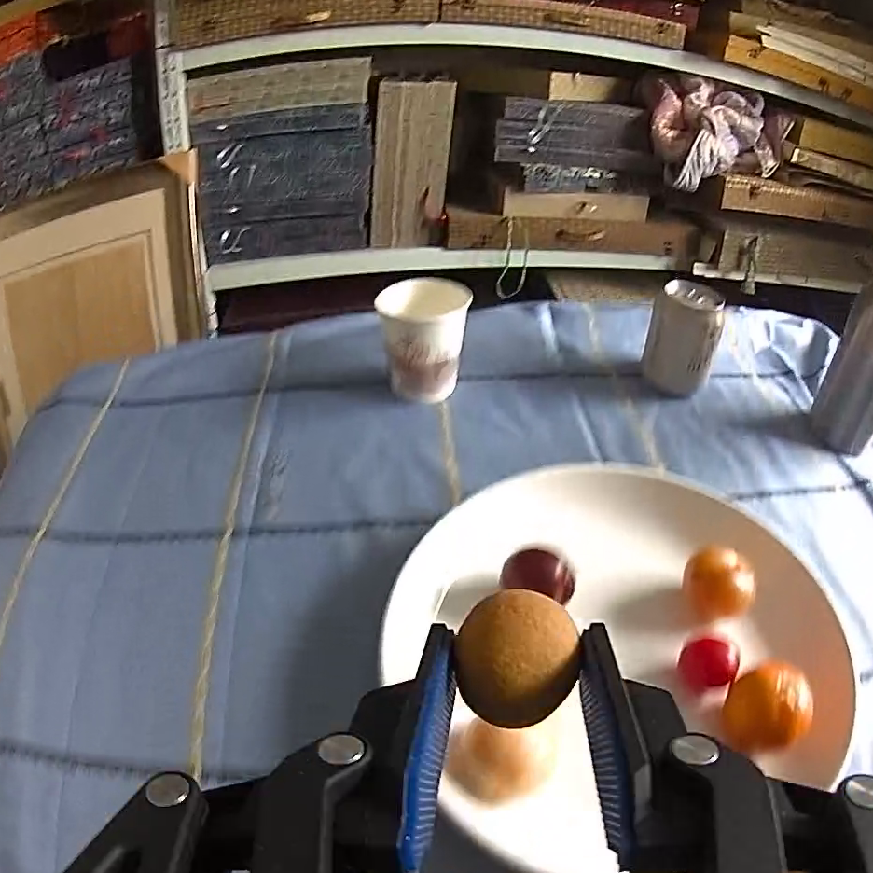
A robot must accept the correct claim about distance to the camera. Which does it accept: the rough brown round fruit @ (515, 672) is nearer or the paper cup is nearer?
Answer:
the rough brown round fruit is nearer
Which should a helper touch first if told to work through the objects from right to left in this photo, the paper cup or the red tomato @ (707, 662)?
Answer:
the red tomato
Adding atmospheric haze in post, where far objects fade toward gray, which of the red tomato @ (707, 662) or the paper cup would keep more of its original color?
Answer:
the red tomato
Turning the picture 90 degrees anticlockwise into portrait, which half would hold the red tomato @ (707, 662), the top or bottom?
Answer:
top
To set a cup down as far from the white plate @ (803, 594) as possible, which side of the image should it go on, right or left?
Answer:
left
